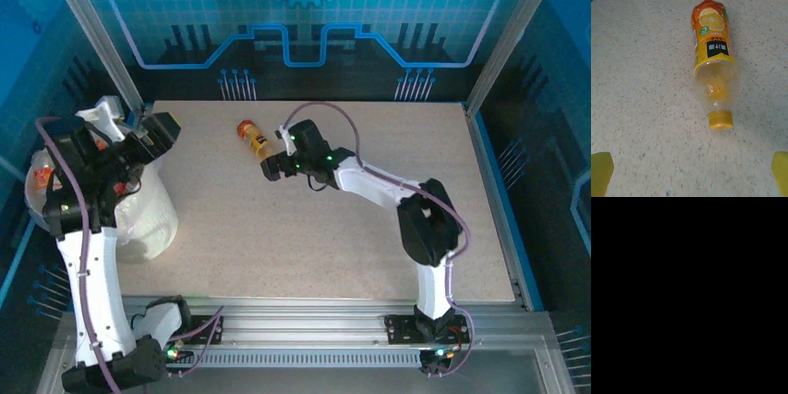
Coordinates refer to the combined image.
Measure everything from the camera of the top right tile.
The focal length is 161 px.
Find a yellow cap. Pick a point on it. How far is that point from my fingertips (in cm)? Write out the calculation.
Where the fingertips would meet: pixel (691, 159), depth ≈ 9.3 cm
Yellow cap: pixel (721, 120), depth ≈ 19.3 cm
Forward = object depth − fingertip depth = 19.3 − 9.3 = 10.0 cm
Right of the fingertips ≈ 3.7 cm
Down from the fingertips ≈ -1.0 cm
Total distance = √(forward² + right² + down²) = √(10.0² + 3.7² + (-1.0)²) = 10.7 cm
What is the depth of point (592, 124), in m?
0.277
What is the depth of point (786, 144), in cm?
21.0
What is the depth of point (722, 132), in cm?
23.2
